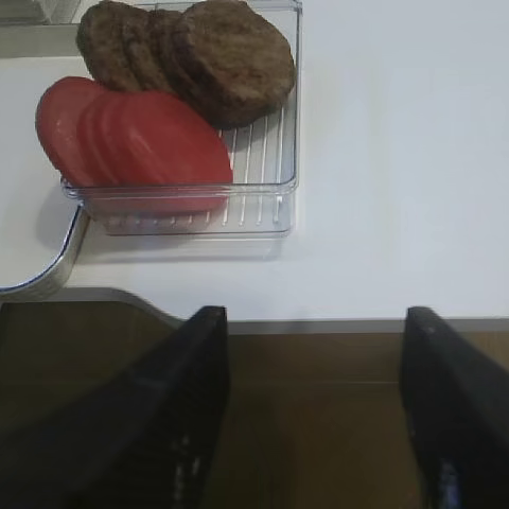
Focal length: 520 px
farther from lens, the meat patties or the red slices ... the meat patties
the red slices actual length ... 0.108 meters
